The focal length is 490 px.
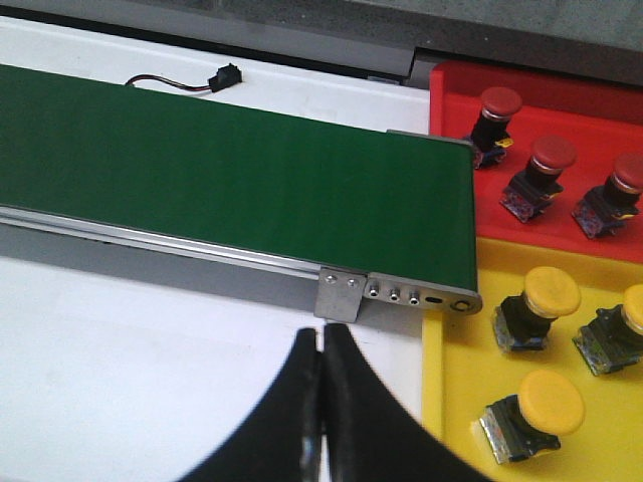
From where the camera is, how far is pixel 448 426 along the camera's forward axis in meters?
0.351

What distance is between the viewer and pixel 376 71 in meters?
0.598

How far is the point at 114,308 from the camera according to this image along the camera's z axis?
0.388 m

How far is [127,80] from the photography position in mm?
557

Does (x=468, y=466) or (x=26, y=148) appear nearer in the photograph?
(x=468, y=466)

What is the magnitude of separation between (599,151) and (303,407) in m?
0.570

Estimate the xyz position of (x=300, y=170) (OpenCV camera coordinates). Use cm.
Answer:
(-1.4, -4.8, 39.7)

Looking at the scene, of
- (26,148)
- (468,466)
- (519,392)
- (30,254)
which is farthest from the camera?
(30,254)

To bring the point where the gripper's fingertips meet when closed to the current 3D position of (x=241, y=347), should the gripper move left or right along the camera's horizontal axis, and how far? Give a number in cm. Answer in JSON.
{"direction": "left", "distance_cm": 6.1}

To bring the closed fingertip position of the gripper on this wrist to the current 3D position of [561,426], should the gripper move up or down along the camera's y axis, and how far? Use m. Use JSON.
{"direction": "down", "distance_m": 0.079}

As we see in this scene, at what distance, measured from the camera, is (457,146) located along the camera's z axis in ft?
1.406

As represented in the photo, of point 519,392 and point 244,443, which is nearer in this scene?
point 244,443

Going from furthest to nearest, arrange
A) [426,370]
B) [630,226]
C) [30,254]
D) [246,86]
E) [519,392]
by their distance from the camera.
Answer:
[246,86]
[630,226]
[30,254]
[426,370]
[519,392]

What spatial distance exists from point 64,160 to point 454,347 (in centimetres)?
33.4

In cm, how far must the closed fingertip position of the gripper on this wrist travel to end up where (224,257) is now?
24.4

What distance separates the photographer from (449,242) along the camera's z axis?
365mm

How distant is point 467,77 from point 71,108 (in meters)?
0.413

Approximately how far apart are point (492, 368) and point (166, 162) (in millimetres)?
298

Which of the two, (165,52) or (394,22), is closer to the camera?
(394,22)

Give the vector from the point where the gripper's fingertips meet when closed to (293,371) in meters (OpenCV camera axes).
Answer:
(-0.007, -0.006, -0.026)

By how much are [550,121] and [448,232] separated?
29.0cm

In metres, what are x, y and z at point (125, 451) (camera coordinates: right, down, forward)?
(-0.126, 0.145, 0.326)

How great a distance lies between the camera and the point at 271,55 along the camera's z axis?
60.3cm

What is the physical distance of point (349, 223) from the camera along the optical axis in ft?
1.208

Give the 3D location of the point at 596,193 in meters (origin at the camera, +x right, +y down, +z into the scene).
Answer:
(0.250, -0.032, 0.449)

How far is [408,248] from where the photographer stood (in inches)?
14.11

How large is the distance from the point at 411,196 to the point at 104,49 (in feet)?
1.390
